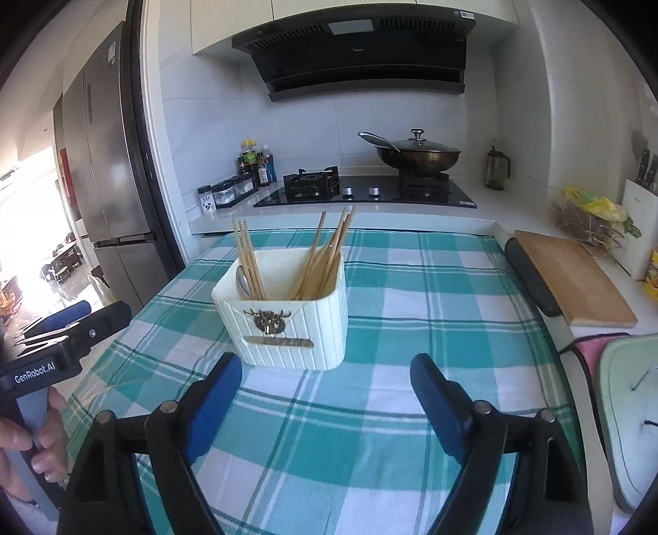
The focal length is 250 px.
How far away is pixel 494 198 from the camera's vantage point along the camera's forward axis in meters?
0.730

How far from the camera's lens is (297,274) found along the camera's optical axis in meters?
0.387

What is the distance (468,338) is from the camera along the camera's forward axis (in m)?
0.337

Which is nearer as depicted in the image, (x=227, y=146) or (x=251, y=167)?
(x=227, y=146)

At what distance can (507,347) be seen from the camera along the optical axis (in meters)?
0.304

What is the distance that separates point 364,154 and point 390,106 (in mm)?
271

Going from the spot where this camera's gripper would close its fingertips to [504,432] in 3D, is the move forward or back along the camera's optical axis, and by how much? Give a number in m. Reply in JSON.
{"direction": "back", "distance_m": 0.069}

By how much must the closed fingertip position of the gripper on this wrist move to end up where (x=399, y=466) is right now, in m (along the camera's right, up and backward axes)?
(0.077, -0.155, -0.079)

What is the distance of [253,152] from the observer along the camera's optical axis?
41.86 inches

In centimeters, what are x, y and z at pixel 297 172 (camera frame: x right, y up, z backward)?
(-13.9, 57.1, -119.4)

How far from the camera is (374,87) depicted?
0.811 metres

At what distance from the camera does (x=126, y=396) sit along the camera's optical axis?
0.965 feet

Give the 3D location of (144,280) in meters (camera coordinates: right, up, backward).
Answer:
(-0.905, 0.019, -1.041)

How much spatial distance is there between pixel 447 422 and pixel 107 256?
165.7 cm

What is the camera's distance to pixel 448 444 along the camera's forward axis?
0.075 metres

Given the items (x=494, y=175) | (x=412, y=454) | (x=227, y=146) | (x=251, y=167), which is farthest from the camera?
(x=251, y=167)

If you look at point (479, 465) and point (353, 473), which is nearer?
point (479, 465)

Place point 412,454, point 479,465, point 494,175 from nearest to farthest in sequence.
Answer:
point 479,465, point 412,454, point 494,175

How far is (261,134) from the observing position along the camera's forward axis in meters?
1.107

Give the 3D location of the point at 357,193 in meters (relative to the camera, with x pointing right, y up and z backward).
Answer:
(0.110, 0.312, -0.821)

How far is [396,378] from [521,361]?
0.199m

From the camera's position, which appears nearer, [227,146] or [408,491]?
[408,491]

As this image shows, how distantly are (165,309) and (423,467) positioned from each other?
56.3 centimetres

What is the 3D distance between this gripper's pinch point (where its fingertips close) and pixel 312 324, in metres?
0.152

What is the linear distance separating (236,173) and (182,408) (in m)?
1.217

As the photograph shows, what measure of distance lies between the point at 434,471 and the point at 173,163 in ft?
3.397

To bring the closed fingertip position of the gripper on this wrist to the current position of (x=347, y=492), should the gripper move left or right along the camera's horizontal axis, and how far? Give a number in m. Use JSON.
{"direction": "right", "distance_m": 0.022}
